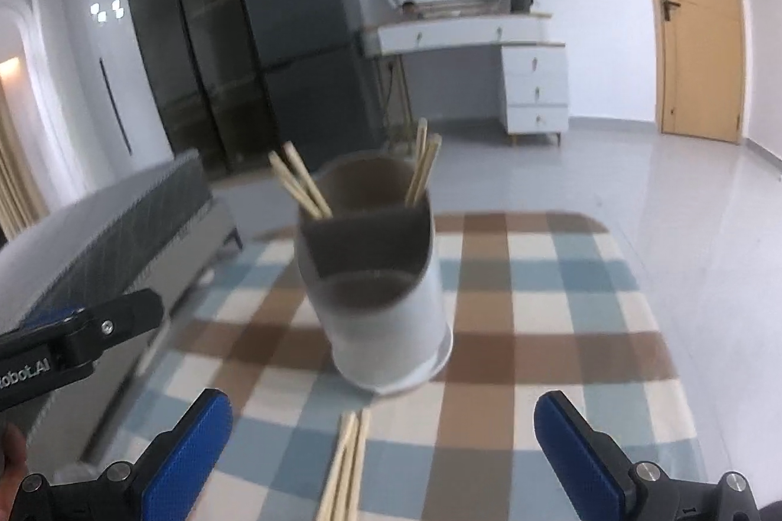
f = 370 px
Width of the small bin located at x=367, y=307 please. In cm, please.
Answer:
10.0 cm
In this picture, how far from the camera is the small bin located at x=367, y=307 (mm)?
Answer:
268 mm
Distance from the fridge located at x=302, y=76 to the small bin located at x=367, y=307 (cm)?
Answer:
167.9 cm
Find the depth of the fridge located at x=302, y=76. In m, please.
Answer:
1.524 m
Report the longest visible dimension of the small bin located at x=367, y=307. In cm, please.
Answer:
20.4 cm
